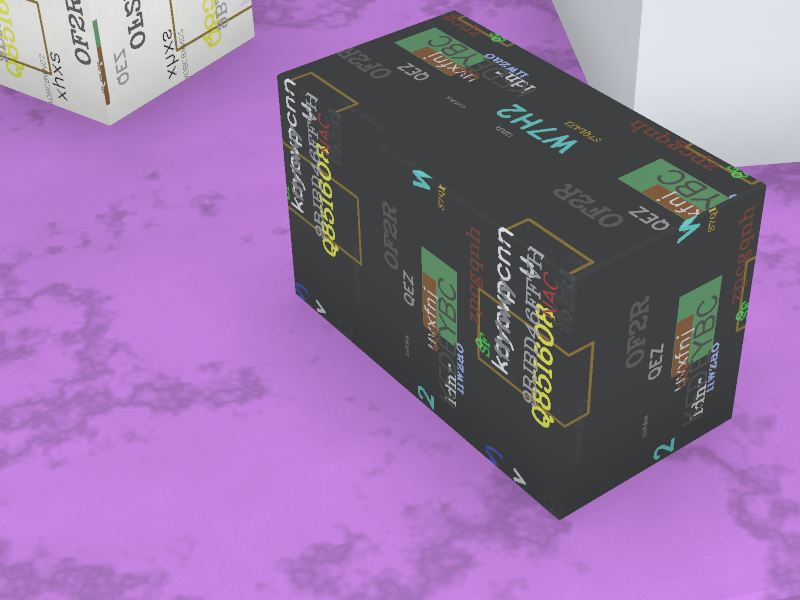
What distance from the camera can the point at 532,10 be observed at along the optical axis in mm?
613

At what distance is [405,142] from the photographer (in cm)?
37.9

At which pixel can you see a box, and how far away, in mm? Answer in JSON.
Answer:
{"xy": [520, 252], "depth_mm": 344}

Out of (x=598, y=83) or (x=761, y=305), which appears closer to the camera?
(x=761, y=305)

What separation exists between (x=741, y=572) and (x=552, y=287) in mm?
90

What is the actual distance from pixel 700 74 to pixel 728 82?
1.1 centimetres

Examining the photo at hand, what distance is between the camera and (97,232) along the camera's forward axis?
490 mm

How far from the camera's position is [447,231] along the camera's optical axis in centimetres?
36.8

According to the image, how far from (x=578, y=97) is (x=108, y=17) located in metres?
0.206

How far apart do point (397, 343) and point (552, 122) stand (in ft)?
0.255

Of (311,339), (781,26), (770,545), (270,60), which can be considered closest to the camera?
(770,545)

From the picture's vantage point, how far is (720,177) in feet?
1.188

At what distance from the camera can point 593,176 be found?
364 mm

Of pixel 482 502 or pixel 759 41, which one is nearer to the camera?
pixel 482 502

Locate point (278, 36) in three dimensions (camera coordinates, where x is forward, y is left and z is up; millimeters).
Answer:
(600, 50, 108)

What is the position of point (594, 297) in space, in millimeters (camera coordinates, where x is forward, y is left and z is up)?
(339, -45, 1)

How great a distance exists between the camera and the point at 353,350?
436 millimetres

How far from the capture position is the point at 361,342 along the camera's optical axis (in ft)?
1.421
